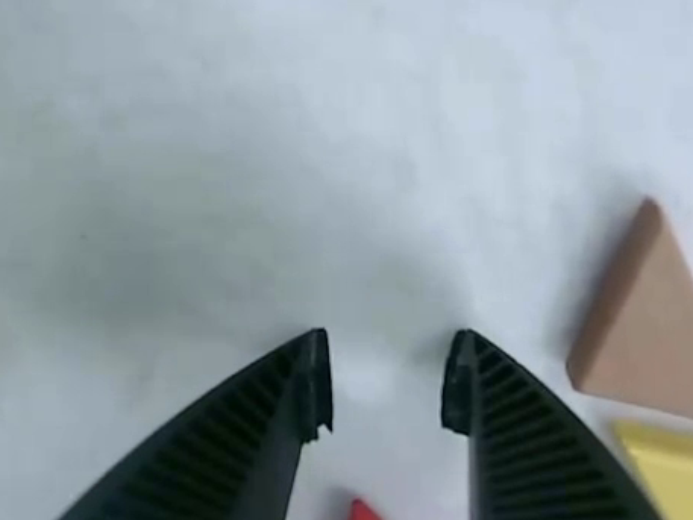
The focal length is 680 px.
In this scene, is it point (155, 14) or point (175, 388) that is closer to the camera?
point (155, 14)

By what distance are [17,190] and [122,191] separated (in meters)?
0.02

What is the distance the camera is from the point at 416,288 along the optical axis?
0.12m

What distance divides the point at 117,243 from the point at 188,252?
0.01 meters

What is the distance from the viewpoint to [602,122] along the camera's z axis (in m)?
0.10

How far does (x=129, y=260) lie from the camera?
0.12 meters

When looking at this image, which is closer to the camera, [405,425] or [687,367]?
[687,367]

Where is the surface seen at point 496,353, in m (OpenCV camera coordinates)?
(0.025, 0.016, 0.113)

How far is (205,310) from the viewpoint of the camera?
0.12m

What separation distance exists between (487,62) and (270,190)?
39 millimetres

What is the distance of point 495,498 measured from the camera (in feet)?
0.28

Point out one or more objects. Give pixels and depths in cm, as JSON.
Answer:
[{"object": "tan triangle", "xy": [651, 322], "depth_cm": 10.7}]

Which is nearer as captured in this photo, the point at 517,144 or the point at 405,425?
the point at 517,144

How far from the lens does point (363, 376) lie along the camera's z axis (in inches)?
4.99

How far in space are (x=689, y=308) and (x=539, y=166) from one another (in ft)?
0.11

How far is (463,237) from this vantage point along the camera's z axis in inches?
4.41

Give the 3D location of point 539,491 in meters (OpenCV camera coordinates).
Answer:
(0.025, 0.030, 0.087)

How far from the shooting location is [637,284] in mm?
105
